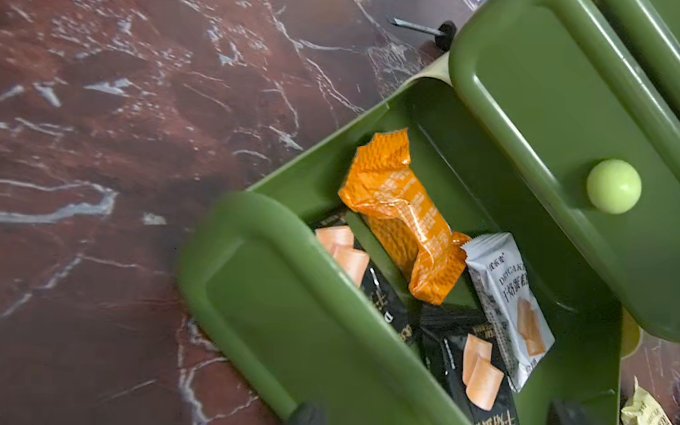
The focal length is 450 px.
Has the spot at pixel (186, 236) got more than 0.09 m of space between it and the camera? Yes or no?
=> Yes.
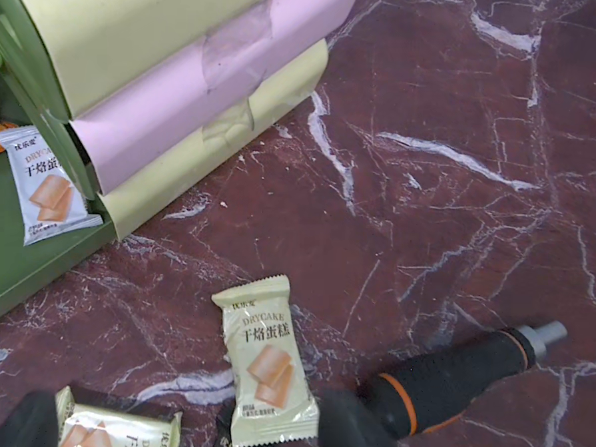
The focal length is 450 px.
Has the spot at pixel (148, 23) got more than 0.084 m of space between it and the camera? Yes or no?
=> Yes.
